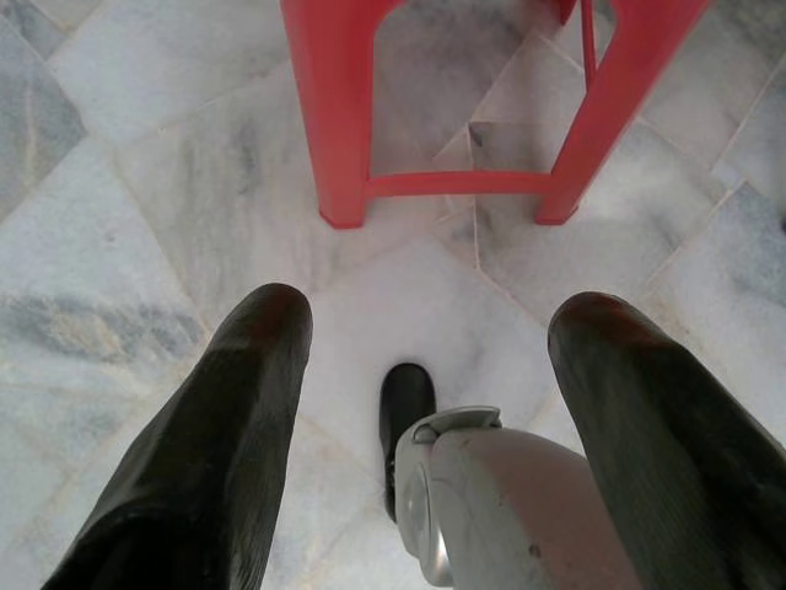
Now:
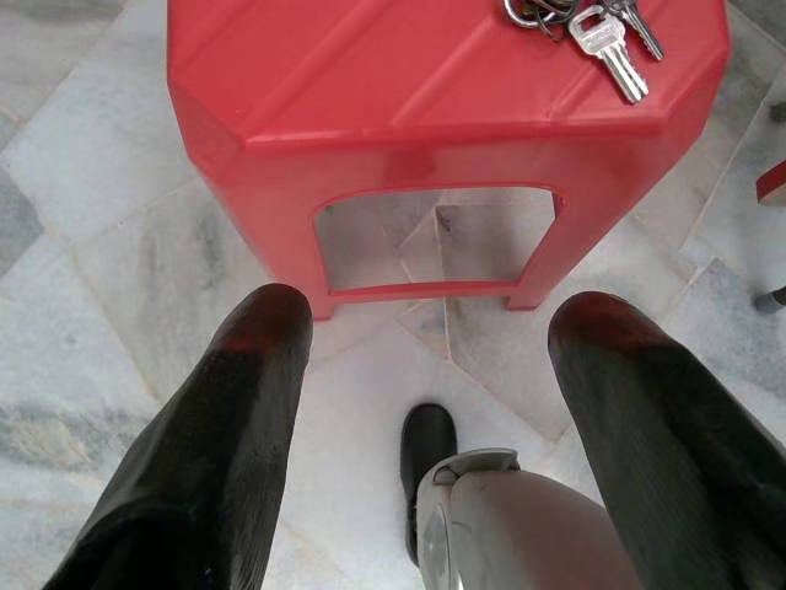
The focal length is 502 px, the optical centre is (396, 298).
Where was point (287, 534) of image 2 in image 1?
[312, 431]
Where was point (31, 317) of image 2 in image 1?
[72, 215]
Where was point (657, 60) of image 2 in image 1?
out of view
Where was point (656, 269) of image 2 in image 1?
[685, 191]
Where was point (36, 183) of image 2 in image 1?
[80, 89]
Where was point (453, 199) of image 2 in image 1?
[486, 116]
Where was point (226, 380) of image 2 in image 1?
on the gripper
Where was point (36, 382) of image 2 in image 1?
[74, 277]
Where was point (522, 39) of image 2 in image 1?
out of view
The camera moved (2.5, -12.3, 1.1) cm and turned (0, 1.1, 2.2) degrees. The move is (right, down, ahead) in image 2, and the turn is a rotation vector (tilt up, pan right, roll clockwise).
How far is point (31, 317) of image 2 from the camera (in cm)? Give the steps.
Match in image 1: (72, 215)
Lens distortion: small
With the camera's turn undone = (72, 215) rotated by (0, -1.1, -2.2) degrees = (55, 227)
Disparity in y = 227 − 317 = -90 px
Pixels from centre = 227 − 298 = -71 px
Depth = (focal length × move down − pixels from centre × move ahead) ÷ disparity = (502 × (-12.3) − (-71) × 1.1) ÷ (-90) = (-6174.6 − (-78.1)) ÷ (-90) = -6096.5 ÷ (-90) = 67.7 cm
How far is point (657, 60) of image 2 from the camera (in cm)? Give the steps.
Match in image 1: out of view, so can't triangulate
Depth by eye ≈ 22.0 cm
